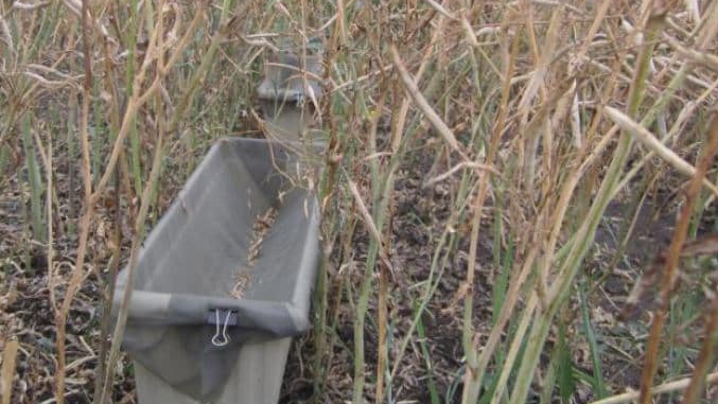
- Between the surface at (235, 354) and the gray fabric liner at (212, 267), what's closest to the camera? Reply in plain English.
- Looking at the surface at (235, 354) and the gray fabric liner at (212, 267), what sits nearer the lens is the surface at (235, 354).
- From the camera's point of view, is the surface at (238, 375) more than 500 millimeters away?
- yes
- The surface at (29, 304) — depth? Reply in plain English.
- From the viewpoint of this photo, the surface at (29, 304) is 1.274 meters away.
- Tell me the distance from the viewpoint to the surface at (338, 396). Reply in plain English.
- In camera coordinates, the surface at (338, 396) has a depth of 1.195 meters.
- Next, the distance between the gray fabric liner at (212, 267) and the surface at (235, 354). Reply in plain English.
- distance from the gray fabric liner at (212, 267) to the surface at (235, 354) is roughly 0.295 meters
